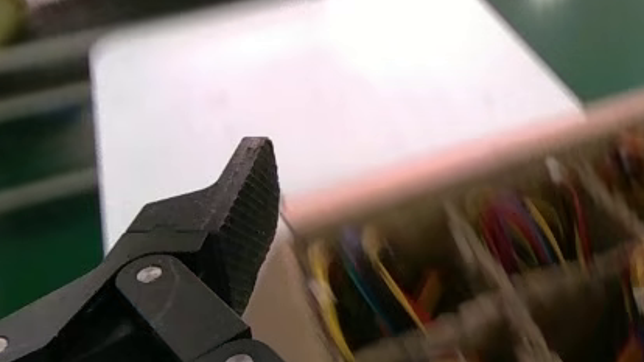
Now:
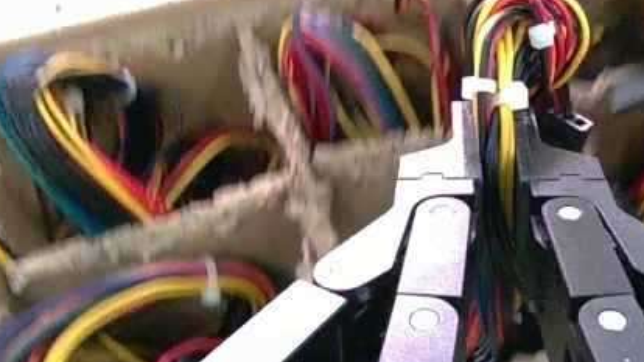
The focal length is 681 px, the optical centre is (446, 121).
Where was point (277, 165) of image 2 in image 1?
[484, 290]
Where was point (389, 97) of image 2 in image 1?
[548, 243]
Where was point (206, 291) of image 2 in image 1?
out of view
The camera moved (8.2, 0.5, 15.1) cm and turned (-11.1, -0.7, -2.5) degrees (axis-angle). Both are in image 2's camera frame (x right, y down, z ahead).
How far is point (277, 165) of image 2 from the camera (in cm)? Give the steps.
Match in image 1: (484, 290)
Lens distortion: small
Without the rotation = (484, 290) rotated by (11.1, 0.7, 2.5) degrees = (487, 156)
Disparity in x = 487 - 277 = 210 px
Pixels from centre = 487 - 446 = 41 px
Depth = (focal length * move right - pixels from centre * move ahead) / disparity = (681 * 8.2 - 41 * 15.1) / 210 = (5584.2 - 619.1) / 210 = 4965.1 / 210 = 23.6 cm
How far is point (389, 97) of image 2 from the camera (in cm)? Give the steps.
Match in image 1: (548, 243)
Lens distortion: small
Without the rotation = (548, 243) rotated by (11.1, 0.7, 2.5) degrees = (552, 114)
Disparity in x = 552 - 389 = 163 px
Pixels from centre = 552 - 446 = 106 px
Depth = (focal length * move right - pixels from centre * move ahead) / disparity = (681 * 8.2 - 106 * 15.1) / 163 = (5584.2 - 1600.6) / 163 = 3983.6 / 163 = 24.4 cm
